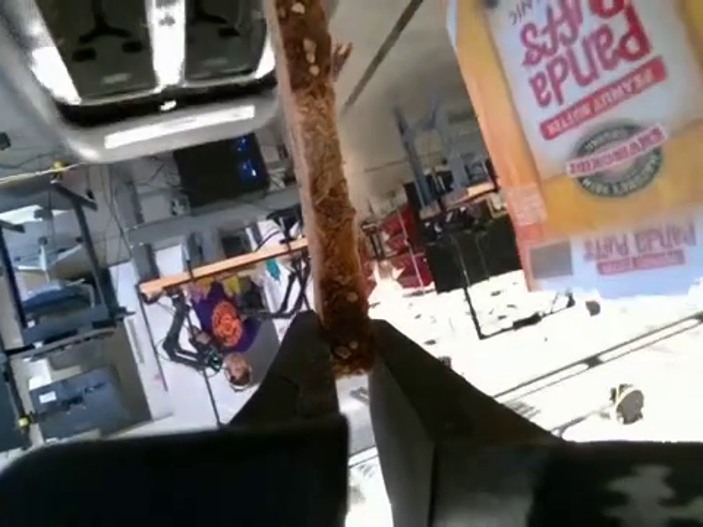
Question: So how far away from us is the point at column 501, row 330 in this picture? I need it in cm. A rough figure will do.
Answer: 379 cm.

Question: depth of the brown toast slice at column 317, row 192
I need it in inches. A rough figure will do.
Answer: Approximately 4 in.

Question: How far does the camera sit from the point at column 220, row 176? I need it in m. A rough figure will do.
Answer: About 2.53 m.

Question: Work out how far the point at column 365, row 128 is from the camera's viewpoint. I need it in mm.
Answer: Its depth is about 3369 mm.

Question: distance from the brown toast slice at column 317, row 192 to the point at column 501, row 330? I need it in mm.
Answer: roughly 3910 mm

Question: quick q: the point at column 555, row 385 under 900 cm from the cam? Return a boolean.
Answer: True

